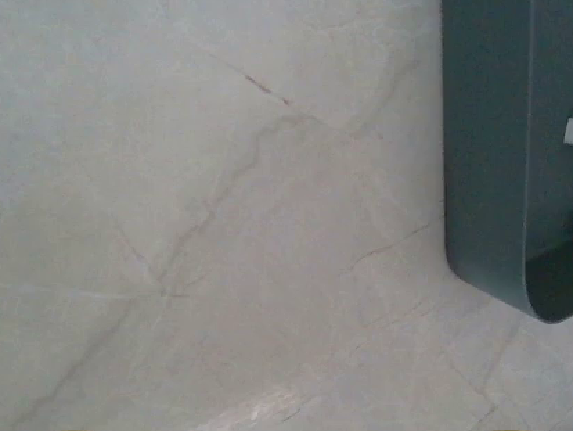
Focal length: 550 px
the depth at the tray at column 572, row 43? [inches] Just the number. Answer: 9.9
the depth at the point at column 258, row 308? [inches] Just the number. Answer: 7.1
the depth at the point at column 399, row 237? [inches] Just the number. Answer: 8.3
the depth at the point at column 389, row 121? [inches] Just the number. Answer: 7.9
